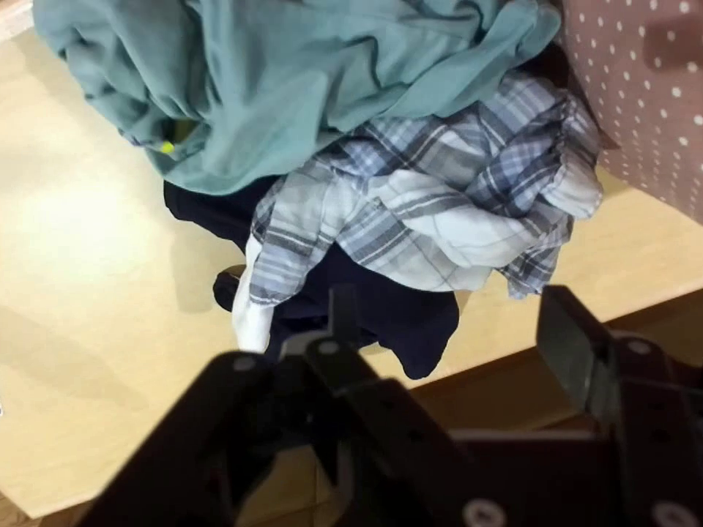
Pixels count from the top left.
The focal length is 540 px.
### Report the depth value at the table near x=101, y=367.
Measured from the camera, the table near x=101, y=367 is 57.0 cm away.

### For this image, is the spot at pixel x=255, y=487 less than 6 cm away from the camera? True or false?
False.

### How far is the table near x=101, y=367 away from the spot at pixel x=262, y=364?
The table near x=101, y=367 and the spot at pixel x=262, y=364 sit about 52.2 cm from each other.

